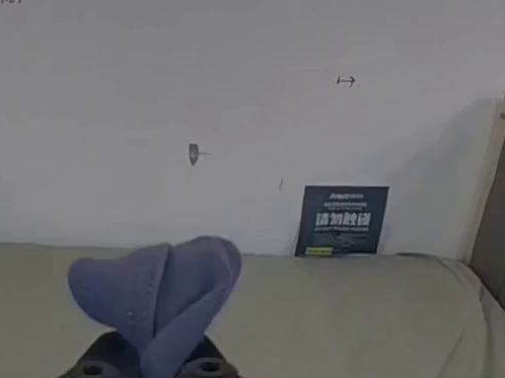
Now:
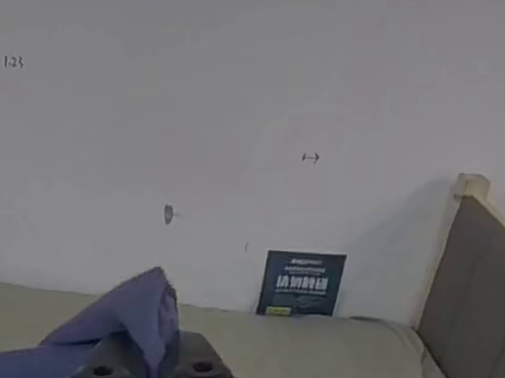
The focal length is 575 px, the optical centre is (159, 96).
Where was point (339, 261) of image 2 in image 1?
[381, 194]
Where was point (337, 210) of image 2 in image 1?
[373, 138]
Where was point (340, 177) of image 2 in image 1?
[378, 101]
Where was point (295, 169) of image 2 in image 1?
[330, 95]
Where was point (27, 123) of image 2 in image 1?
[32, 64]
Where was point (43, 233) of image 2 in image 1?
[58, 185]
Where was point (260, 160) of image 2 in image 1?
[291, 87]
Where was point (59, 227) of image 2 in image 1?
[75, 177]
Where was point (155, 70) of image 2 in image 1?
out of view
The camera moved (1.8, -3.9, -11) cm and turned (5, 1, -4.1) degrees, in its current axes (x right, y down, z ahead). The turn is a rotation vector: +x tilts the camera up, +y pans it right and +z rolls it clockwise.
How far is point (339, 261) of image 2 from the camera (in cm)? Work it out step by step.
In image 1: (381, 194)
Lens distortion: too large to triangulate
Estimated depth ≈ 119.4 cm
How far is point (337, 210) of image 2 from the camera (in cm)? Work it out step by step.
In image 1: (373, 138)
Lens distortion: too large to triangulate
Estimated depth ≈ 116.6 cm
